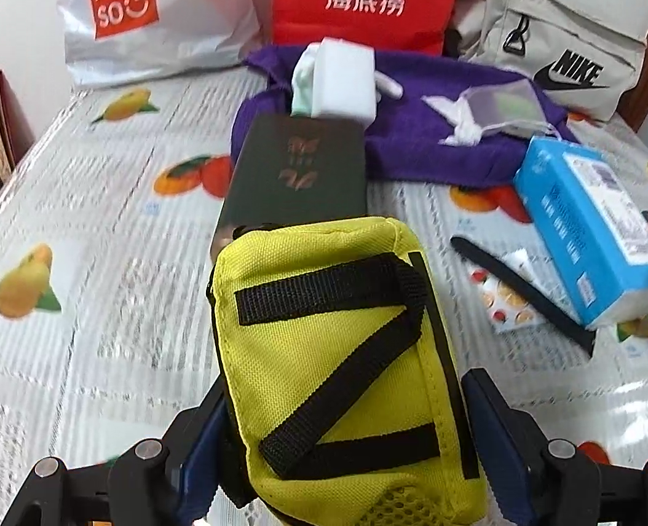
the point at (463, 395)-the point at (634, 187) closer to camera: The point at (463, 395).
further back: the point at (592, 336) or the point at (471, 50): The point at (471, 50).
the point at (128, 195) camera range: 27.5 centimetres.
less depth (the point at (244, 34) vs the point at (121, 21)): The point at (121, 21).
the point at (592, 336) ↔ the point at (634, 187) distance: 29.2 centimetres.
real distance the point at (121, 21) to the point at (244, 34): 15.8 centimetres.
